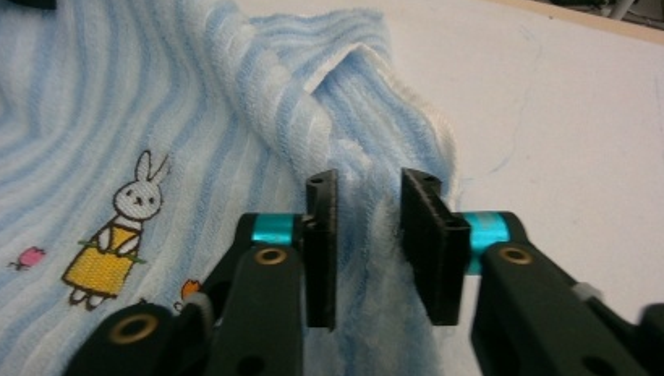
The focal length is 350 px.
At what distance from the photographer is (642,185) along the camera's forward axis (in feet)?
0.55

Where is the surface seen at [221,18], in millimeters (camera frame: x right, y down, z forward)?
(-49, -74, 154)

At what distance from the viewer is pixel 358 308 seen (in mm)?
97

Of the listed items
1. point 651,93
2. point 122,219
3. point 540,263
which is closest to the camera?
point 540,263

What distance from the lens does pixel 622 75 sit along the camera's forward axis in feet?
0.73

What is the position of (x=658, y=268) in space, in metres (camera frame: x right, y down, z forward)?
(0.131, 0.032, 0.140)

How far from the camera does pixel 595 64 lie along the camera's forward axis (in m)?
0.23

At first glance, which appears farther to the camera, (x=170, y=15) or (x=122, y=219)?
(x=170, y=15)

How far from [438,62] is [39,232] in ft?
0.73

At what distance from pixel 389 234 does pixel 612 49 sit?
0.811ft

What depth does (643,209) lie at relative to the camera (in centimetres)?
15.8

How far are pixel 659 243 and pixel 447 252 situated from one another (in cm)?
13.5

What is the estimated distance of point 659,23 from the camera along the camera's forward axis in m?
1.57

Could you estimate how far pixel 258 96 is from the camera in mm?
137

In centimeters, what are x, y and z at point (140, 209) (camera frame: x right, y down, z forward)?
(-7.0, 0.8, 12.7)

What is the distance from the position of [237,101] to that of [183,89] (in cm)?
3.3

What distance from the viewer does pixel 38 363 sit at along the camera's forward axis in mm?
87

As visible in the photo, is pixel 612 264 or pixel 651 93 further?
pixel 651 93

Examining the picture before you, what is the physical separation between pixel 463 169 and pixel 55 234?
0.17 metres

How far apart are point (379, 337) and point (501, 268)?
0.04 metres

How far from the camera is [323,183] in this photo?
9.3 cm

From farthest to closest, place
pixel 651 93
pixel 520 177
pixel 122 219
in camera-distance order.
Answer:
1. pixel 651 93
2. pixel 520 177
3. pixel 122 219

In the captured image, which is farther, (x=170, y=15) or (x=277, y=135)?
(x=170, y=15)
